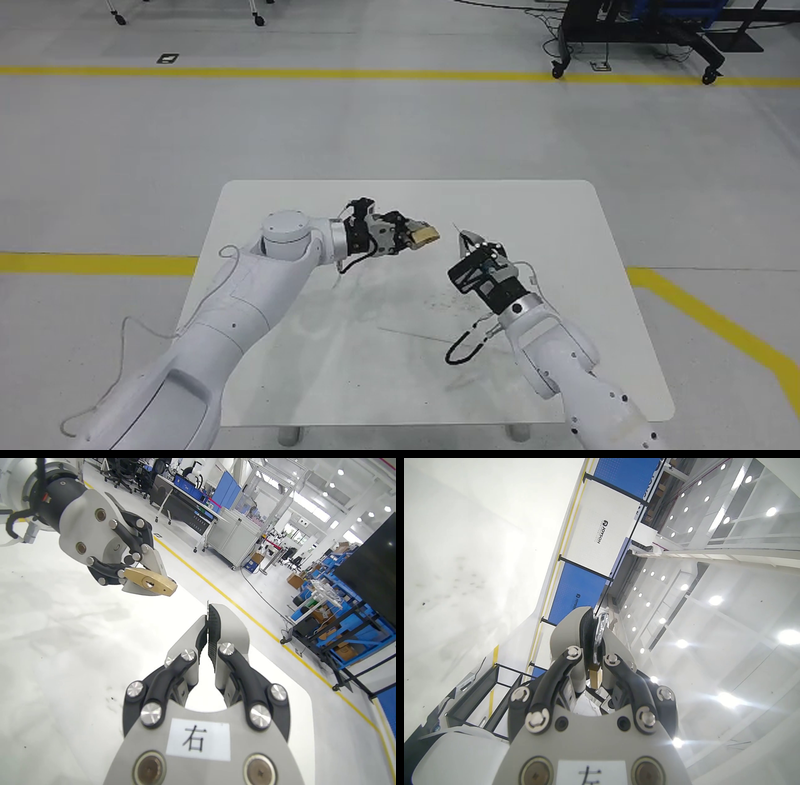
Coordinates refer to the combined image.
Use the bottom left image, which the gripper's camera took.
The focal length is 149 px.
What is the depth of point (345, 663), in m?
1.960
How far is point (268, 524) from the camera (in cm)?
254.1
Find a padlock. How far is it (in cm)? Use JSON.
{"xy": [152, 582], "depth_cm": 13.9}
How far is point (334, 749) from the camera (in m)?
1.225
